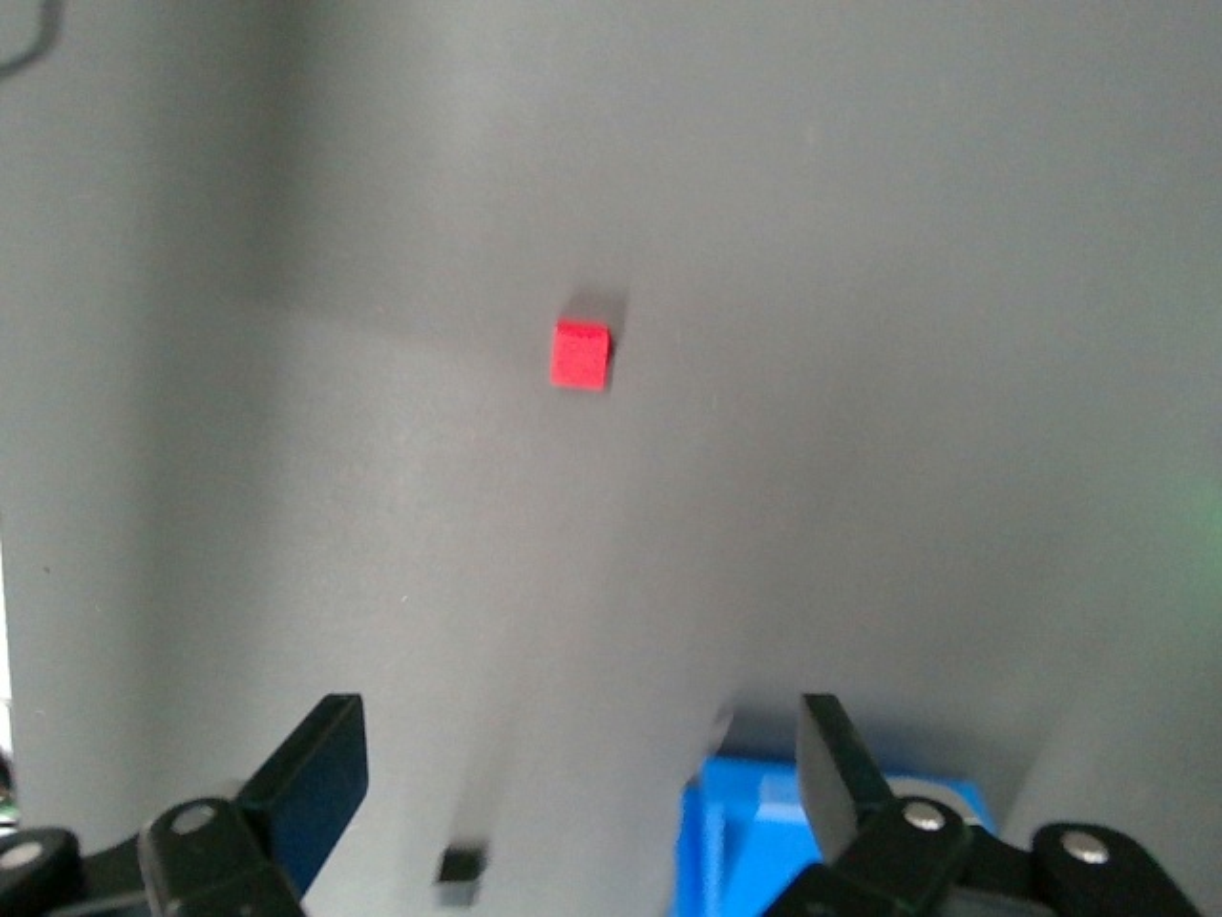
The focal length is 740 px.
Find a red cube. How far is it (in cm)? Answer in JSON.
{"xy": [583, 342], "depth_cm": 48.1}
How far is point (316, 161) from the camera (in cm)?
46.6
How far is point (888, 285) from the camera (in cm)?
51.1
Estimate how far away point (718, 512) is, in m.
0.578
